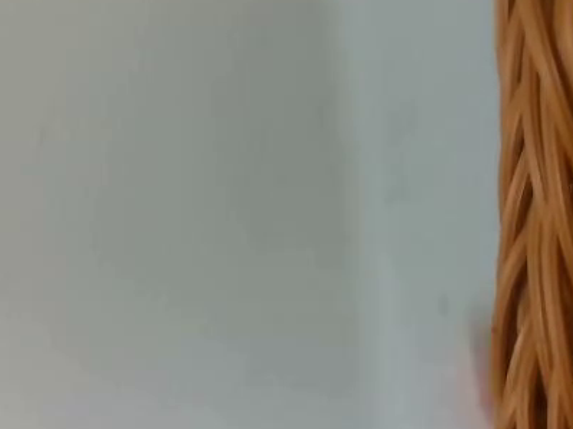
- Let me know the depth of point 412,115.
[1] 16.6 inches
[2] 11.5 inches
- [1] 16.6 inches
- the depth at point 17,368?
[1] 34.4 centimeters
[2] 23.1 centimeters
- [1] 34.4 centimeters
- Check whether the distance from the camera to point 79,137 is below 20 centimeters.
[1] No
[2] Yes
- [1] No
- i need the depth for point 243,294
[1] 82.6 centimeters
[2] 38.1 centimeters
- [2] 38.1 centimeters
